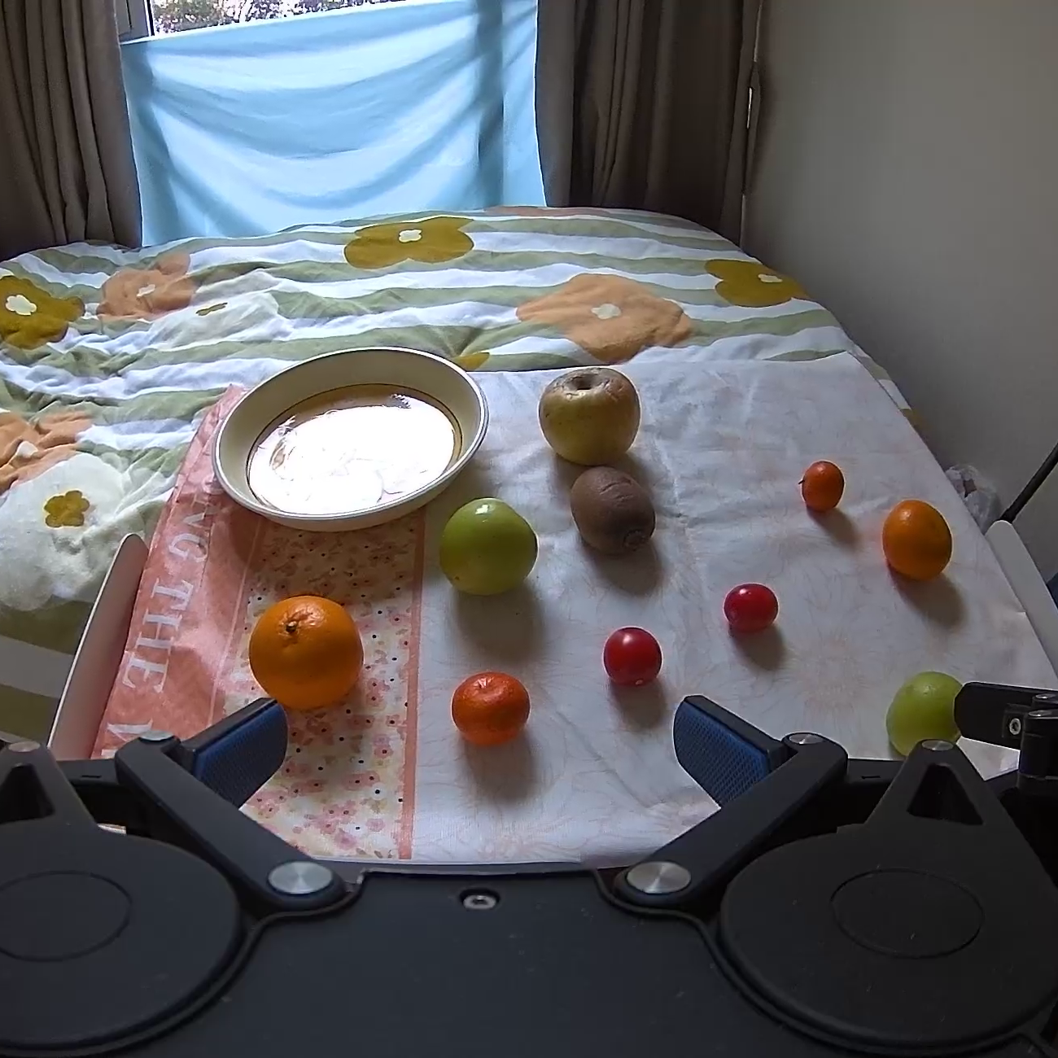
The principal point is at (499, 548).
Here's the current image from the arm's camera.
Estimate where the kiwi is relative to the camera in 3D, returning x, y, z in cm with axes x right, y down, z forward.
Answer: (8.3, -3.5, 36.8)
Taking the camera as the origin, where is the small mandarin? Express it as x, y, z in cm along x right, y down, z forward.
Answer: (0.6, 7.0, 29.0)
